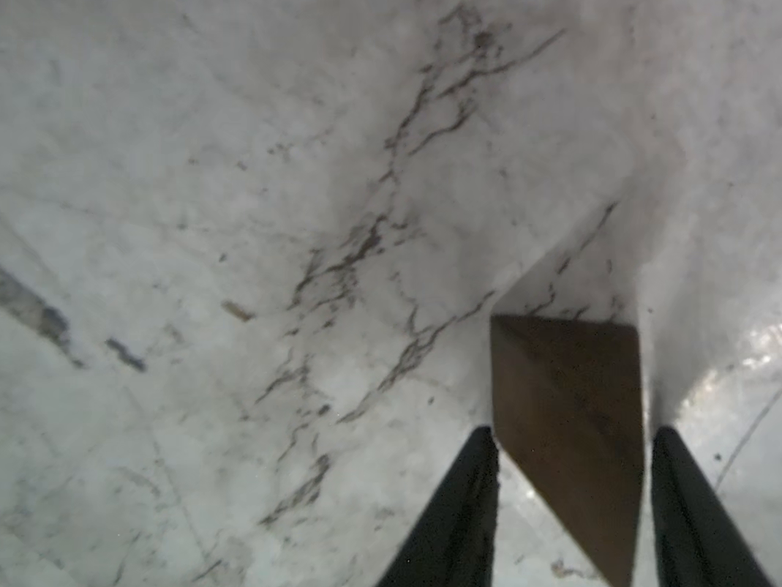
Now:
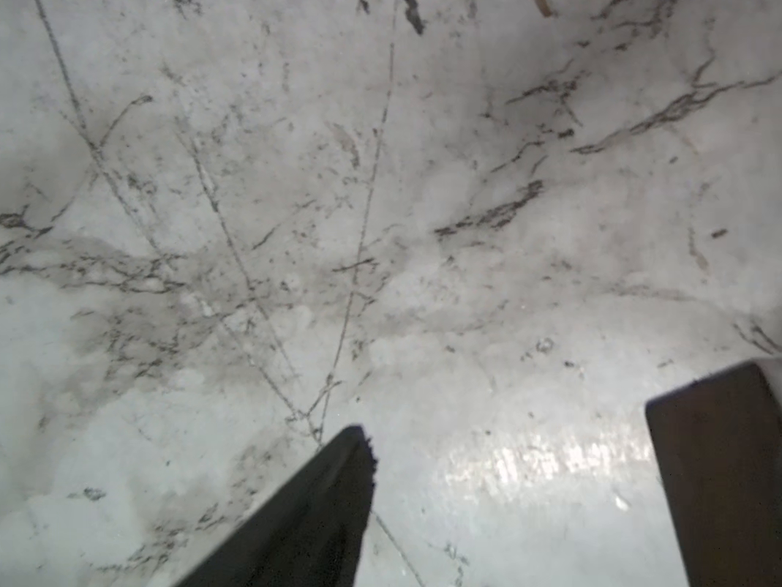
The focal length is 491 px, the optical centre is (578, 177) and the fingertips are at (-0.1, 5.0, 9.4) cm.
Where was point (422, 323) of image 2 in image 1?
out of view
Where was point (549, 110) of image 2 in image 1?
[297, 396]
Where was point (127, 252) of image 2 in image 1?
out of view
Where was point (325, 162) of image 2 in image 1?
[130, 499]
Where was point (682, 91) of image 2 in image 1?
[406, 342]
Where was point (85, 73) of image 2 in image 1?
out of view
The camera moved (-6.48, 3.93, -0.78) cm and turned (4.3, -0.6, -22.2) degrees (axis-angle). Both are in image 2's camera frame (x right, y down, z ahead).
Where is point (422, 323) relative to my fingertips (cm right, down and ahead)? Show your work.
Match in image 1: out of view, so can't triangulate
Estimated depth ≈ 12.8 cm
Right of the camera ≈ -4.1 cm
Down from the camera ≈ 3.6 cm
From the fingertips = (right, down, depth) - fingertips = (-4.1, 3.6, 12.8) - (-0.1, 5.0, 9.4) = (-4.0, -1.4, 3.4) cm
Between the fingers? no
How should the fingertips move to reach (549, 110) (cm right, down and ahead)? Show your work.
Match in image 1: (297, 396)
Lens distortion: small
Corrected for the turn = (297, 396) rotated by (-4.3, 0.6, 22.2) degrees = (226, 313)
Parallax in x = 226 - 549 = -323 px
Pixels from centre = 226 - 578 = -352 px
Depth = (focal length × move right - pixels from centre × move ahead) / parallax = (491 × (-6.48) - (-352) × (-0.78)) / (-323) = (-3181.68 - 274.56) / (-323) = -3456.24 / (-323) = 10.7 cm
Right of the camera = (x - centre x) × depth / focal length = (549 - 578) × 10.7 / 491 = -0.6 cm
Down from the camera = (y - centre y) × depth / focal length = (110 - 177) × 10.7 / 491 = -1.5 cm
From the fingertips = (right, down, depth) - fingertips = (-0.6, -1.5, 10.7) - (-0.1, 5.0, 9.4) = (-0.5, -6.5, 1.3) cm
Between the fingers? no
